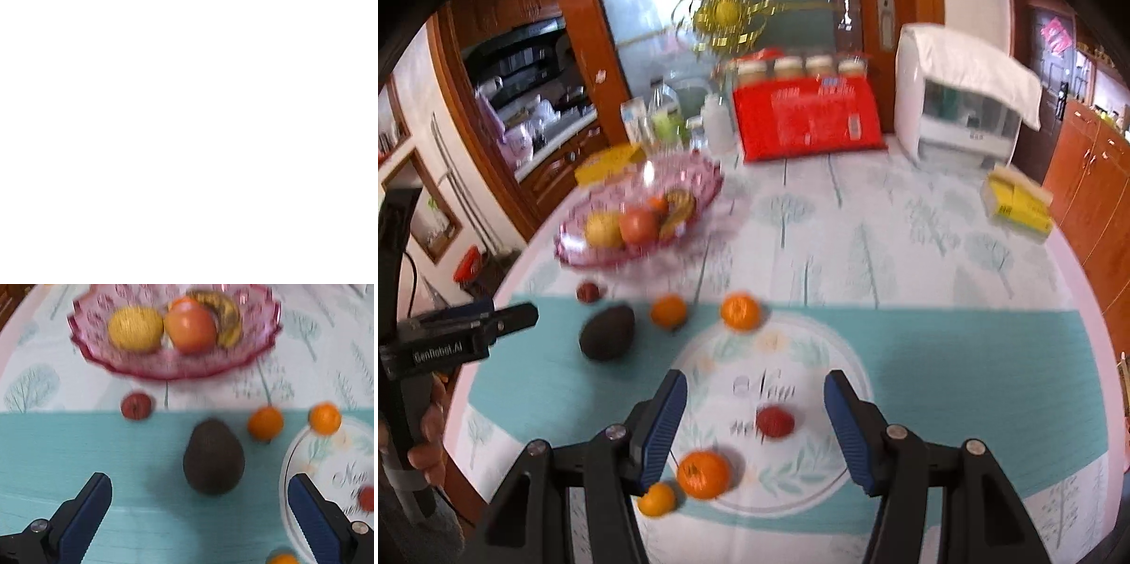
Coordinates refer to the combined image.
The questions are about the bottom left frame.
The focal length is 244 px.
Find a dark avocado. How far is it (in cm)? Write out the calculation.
Position in the image: (213, 457)
Endpoints: (185, 448), (244, 468)
Apparent span = √((244 − 185)² + (468 − 448)²) = 62 px
Actual span ≈ 5.6 cm
Depth = focal length × actual span ÷ apparent span = 244 × 5.6 ÷ 62 = 22.0 cm
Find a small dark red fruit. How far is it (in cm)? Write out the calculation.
Position in the image: (137, 406)
Endpoints: (120, 406), (155, 406)
Apparent span = 155 − 120 = 35 px
Actual span ≈ 3.9 cm
Depth = focal length × actual span ÷ apparent span = 244 × 3.9 ÷ 35 = 27.2 cm
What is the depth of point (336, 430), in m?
0.26
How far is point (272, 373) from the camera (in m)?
0.32
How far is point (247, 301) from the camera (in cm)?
33.1
